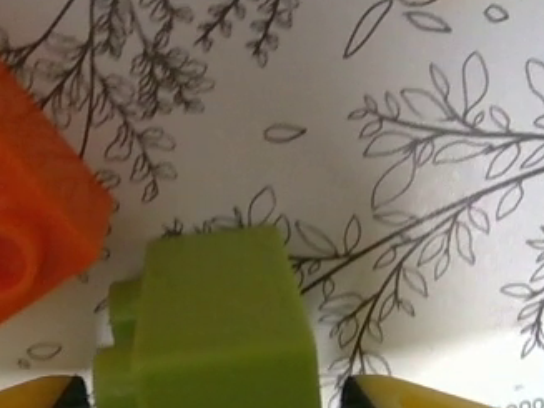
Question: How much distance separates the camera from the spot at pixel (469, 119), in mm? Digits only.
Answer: 94

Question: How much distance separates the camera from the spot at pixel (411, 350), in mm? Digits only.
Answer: 107

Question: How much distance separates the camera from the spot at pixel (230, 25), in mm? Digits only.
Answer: 84

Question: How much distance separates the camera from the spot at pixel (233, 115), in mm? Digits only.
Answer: 89

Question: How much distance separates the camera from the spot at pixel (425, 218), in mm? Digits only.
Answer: 98

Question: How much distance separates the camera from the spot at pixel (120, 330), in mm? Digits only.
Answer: 87

